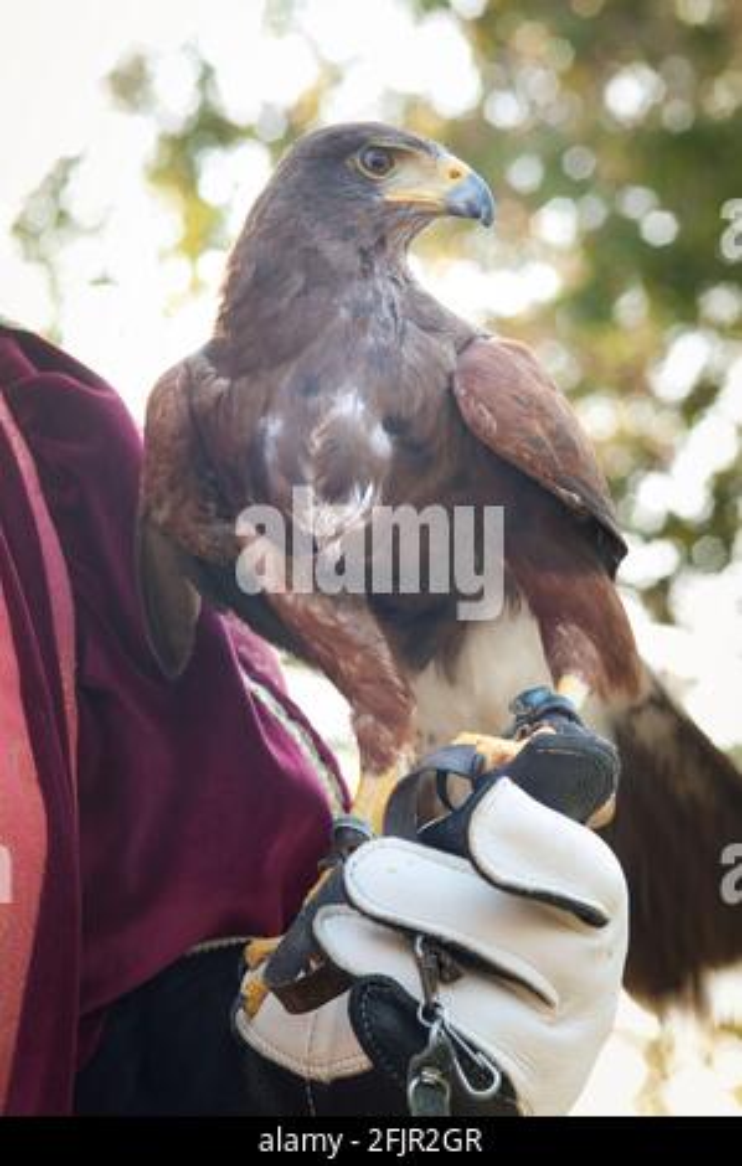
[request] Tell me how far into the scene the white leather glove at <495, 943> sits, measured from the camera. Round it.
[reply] about 98cm
